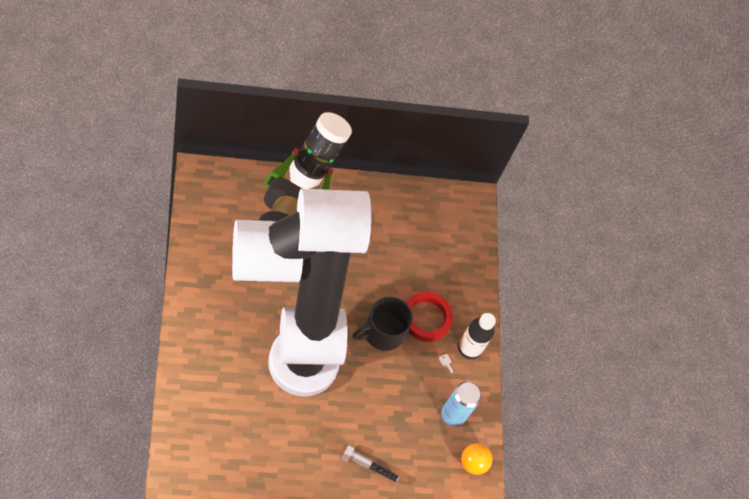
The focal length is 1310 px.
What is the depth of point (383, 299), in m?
2.655
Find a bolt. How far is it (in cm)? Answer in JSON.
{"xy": [367, 463], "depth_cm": 256.1}
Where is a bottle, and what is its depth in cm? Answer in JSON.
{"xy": [319, 150], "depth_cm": 255.1}
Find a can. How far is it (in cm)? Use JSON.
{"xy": [461, 403], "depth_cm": 253.3}
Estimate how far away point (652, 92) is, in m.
4.165
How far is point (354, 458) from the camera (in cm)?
256.2
